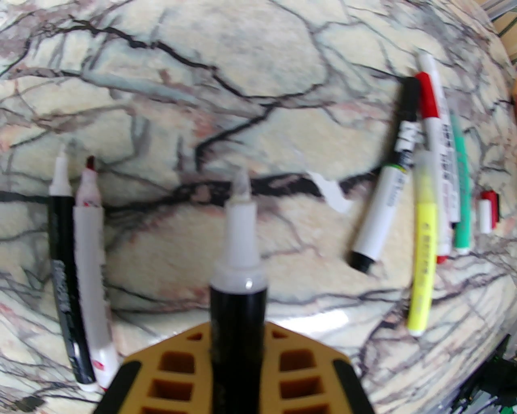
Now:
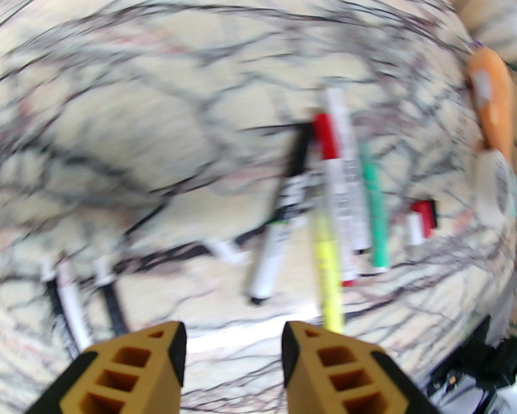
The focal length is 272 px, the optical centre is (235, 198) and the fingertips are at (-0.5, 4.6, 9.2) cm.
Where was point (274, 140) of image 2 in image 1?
[382, 84]
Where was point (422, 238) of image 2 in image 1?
[490, 228]
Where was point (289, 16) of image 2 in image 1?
out of view
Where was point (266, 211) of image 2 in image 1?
[377, 155]
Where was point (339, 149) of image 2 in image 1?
[439, 112]
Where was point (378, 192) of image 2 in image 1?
[466, 166]
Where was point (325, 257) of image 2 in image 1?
[429, 222]
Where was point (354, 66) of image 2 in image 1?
[436, 47]
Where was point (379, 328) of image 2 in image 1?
[446, 323]
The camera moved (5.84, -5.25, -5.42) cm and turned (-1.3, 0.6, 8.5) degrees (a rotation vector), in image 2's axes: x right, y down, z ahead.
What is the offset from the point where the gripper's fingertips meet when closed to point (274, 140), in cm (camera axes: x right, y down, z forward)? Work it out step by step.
Same point in image 1: (382, 84)
Lens distortion: too large to triangulate
Depth by eye ≈ 20.8 cm
Right of the camera ≈ 3.1 cm
Down from the camera ≈ -4.6 cm
Offset = (right, down, depth) - fingertips = (3.1, -4.6, 20.8) - (-0.5, 4.6, 9.2) = (3.6, -9.2, 11.6) cm
Between the fingers? no
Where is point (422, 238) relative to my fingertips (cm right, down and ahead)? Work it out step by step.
Same point in image 1: (490, 228)
Lens distortion: too large to triangulate
Depth by eye ≈ 21.9 cm
Right of the camera ≈ 18.9 cm
Down from the camera ≈ 4.0 cm
Offset = (right, down, depth) - fingertips = (18.9, 4.0, 21.9) - (-0.5, 4.6, 9.2) = (19.4, -0.6, 12.7) cm
Between the fingers? no
